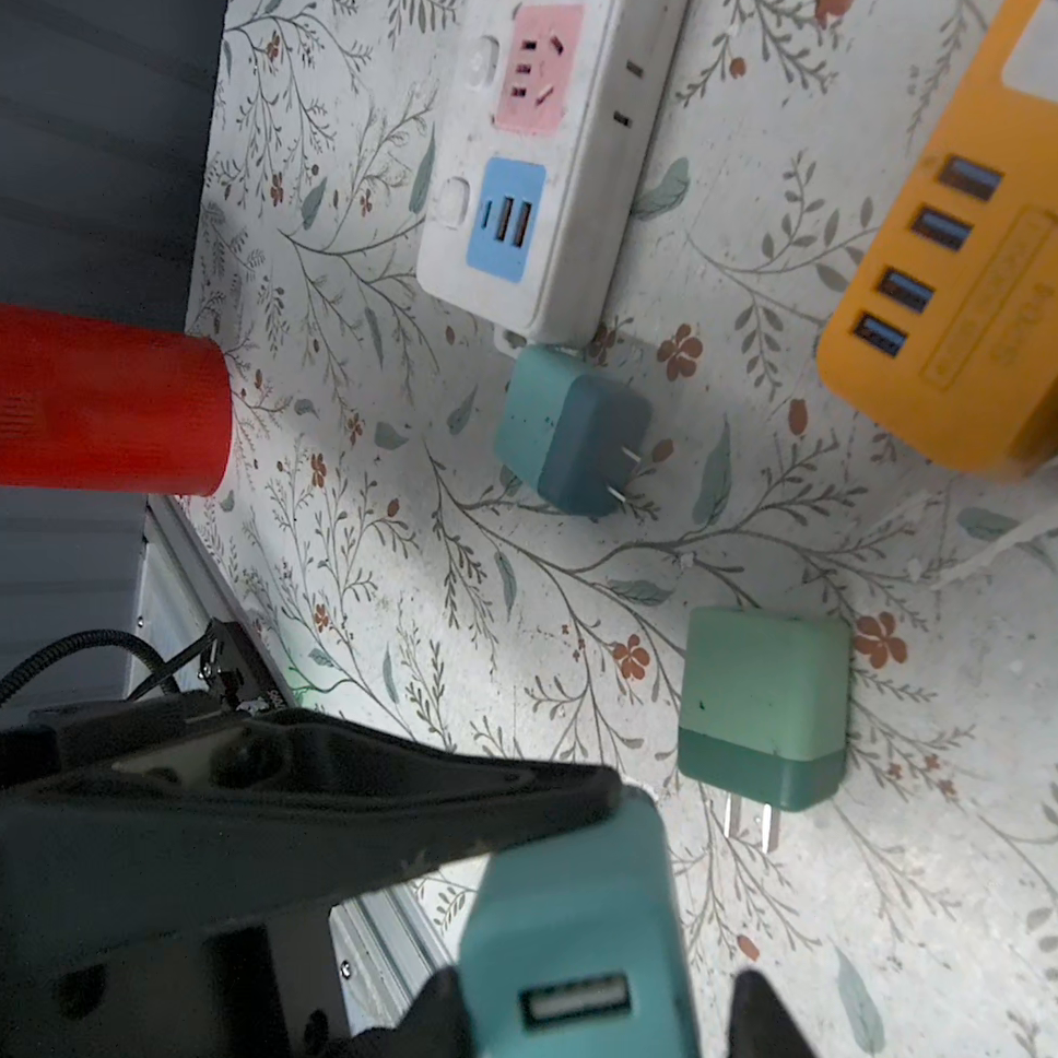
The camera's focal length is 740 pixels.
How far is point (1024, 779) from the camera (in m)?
0.173
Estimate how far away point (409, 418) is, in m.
0.349
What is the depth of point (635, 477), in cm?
25.3
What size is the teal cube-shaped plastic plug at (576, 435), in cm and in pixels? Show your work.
True size ≈ 4.9 cm
Endpoints: (504, 411), (636, 456)
Size in the image = √((636 - 504)² + (456 - 411)²) = 139 px
